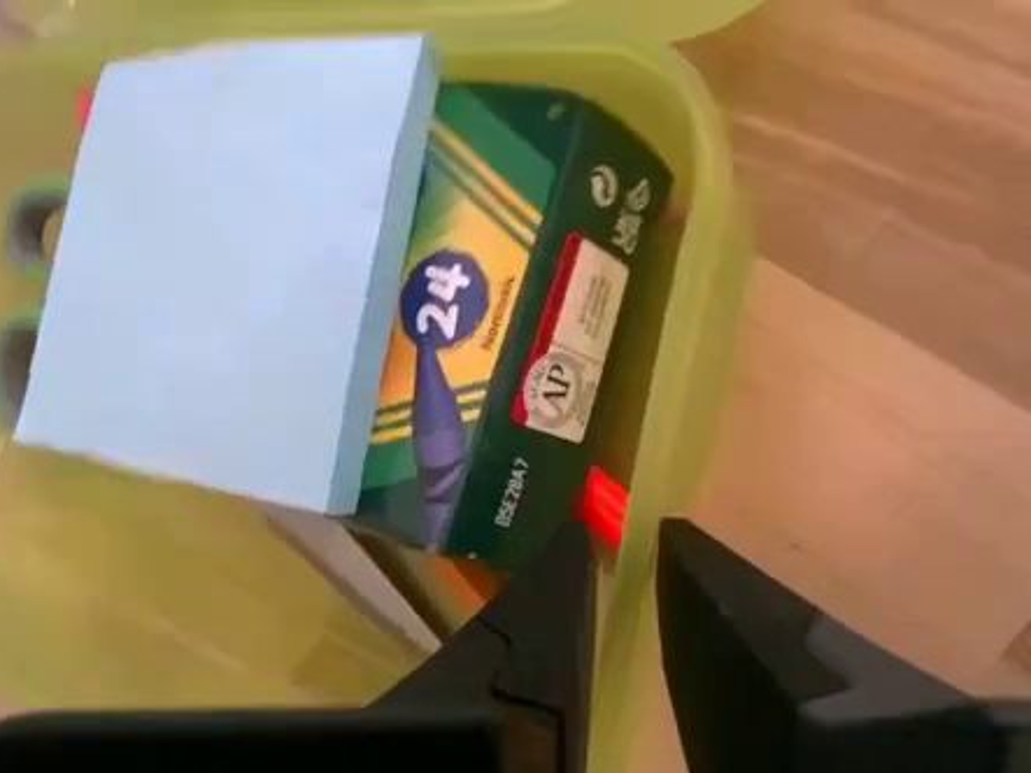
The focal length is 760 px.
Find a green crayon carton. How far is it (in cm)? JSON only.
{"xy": [543, 196], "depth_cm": 11.5}
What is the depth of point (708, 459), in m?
0.133
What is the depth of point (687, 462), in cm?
12.7
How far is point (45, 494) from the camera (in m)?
0.225
